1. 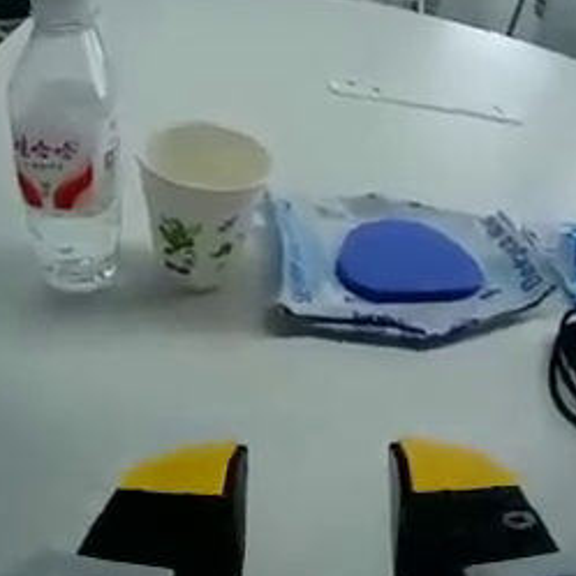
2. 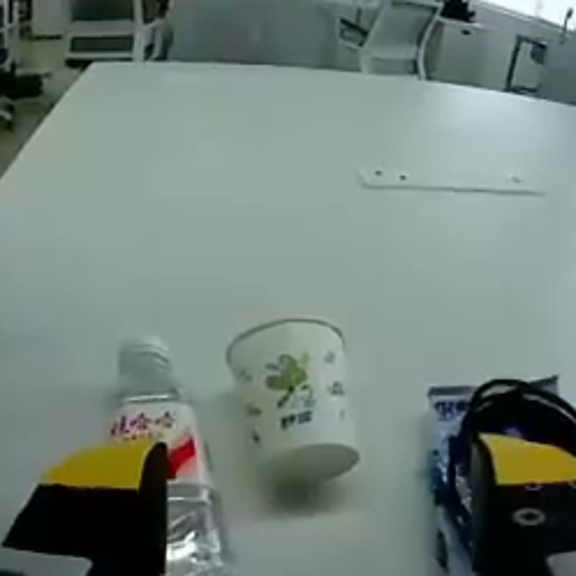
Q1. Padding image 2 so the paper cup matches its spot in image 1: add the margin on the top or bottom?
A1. bottom

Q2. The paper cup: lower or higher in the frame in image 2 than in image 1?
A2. lower

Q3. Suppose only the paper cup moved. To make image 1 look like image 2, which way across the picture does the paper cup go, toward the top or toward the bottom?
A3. toward the bottom

